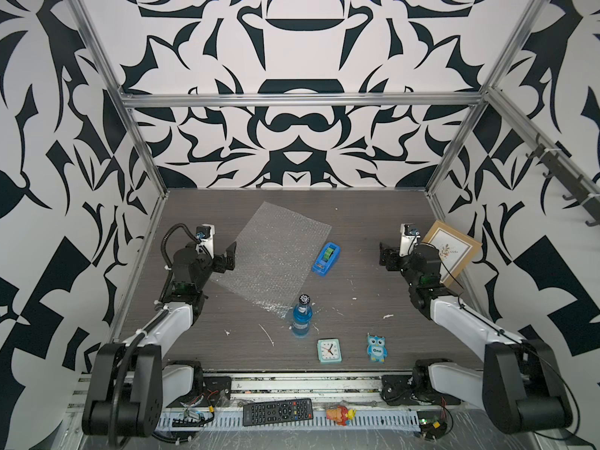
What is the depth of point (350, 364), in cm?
80.5
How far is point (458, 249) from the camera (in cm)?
89.2
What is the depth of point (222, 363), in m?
0.809
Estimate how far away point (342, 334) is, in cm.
85.7
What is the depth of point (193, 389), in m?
0.649
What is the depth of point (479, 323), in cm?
51.6
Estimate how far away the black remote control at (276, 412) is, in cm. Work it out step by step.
Edges: (241, 416), (312, 408)
Actual size ≈ 17.8 cm
Apparent size = √((312 - 241)² + (416 - 408)²) = 71 px
Focal length ≈ 280 px
Distance from the camera = focal length · actual size / apparent size = 280 · 17.8 / 71 = 70.2 cm
